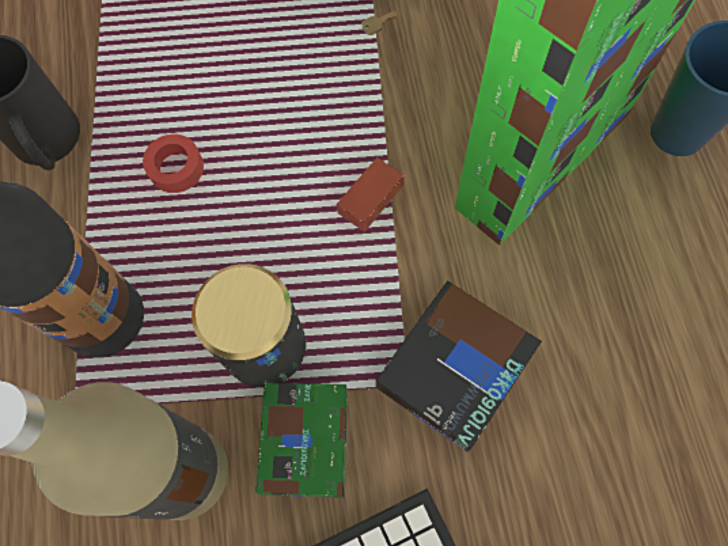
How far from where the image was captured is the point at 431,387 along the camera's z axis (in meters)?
0.56

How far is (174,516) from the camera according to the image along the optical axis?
51.5cm

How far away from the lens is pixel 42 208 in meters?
0.45

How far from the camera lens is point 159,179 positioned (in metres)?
0.65

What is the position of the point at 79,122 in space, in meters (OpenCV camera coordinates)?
(-0.284, -0.150, 0.698)

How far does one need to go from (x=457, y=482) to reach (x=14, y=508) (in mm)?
365

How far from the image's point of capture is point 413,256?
639 millimetres

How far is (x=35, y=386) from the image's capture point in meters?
0.61

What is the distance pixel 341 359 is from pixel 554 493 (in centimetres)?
20.5

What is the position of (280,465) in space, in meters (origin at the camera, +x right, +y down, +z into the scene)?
(-0.066, 0.151, 0.549)

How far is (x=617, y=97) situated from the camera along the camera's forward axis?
572 millimetres

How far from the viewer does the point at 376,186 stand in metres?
0.64

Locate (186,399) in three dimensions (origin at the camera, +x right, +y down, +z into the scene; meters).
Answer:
(-0.152, 0.109, 0.599)

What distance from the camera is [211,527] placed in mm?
562

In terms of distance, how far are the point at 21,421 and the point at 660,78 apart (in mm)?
645

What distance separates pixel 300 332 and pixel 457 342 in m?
0.13
